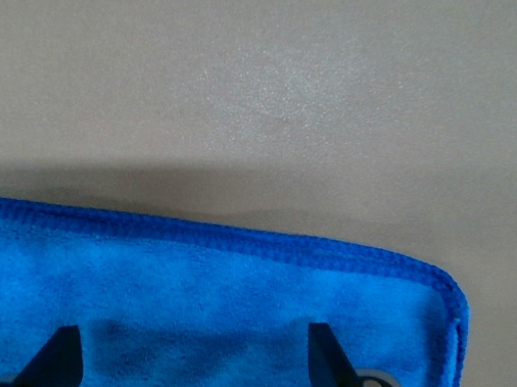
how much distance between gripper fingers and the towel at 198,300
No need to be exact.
The straight-line distance between the gripper tips and the towel at 198,300 is 1 inch.
